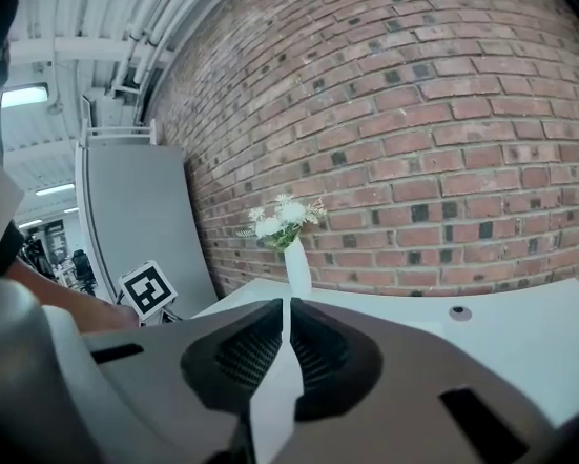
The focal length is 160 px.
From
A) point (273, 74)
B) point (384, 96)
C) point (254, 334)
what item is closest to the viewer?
point (254, 334)

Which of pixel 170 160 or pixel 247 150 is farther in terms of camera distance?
pixel 170 160

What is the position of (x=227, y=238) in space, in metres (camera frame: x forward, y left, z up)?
(0.759, 0.307, -0.034)

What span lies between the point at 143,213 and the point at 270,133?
0.662 metres

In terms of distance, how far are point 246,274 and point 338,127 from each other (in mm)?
706

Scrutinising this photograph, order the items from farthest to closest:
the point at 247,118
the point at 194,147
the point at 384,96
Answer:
1. the point at 194,147
2. the point at 247,118
3. the point at 384,96

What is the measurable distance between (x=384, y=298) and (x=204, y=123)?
1.052 metres

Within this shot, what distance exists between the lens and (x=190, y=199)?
89.0 centimetres

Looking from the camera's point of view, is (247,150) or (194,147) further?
(194,147)

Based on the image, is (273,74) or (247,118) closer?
(273,74)

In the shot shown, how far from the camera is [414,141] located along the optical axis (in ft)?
0.919

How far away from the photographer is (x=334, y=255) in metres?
0.477

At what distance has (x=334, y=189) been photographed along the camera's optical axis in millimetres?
422

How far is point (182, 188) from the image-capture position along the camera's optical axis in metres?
0.729

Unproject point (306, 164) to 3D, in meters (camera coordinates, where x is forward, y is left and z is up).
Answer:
(0.445, -0.050, 0.200)

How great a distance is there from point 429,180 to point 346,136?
23.4 cm

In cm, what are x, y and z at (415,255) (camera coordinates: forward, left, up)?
(34.8, -32.5, -6.4)

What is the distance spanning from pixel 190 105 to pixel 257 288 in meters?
1.069

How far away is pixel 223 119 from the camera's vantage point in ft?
1.874

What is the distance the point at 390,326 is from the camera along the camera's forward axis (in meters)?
0.067

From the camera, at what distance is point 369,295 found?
434mm

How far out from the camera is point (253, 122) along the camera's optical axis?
0.496m

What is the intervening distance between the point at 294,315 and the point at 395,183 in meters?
0.385
